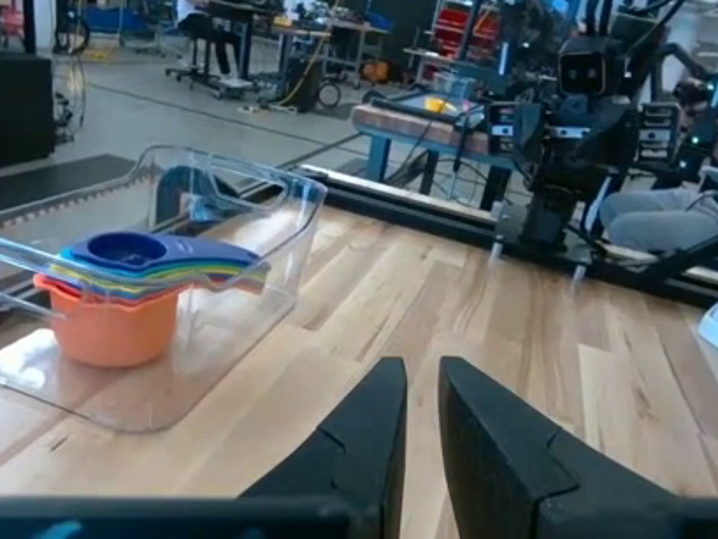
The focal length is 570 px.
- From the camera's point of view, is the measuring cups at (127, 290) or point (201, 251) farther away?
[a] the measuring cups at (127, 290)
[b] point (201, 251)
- b
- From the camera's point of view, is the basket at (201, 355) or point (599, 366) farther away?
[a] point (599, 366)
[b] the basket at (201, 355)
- a
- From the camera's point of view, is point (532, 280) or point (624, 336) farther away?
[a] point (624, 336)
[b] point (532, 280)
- b
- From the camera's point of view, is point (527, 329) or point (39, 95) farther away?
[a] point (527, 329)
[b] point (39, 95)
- b
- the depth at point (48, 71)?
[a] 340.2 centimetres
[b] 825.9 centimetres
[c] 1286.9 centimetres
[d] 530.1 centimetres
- a
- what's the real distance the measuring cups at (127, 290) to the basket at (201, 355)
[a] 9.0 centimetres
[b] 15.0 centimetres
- a
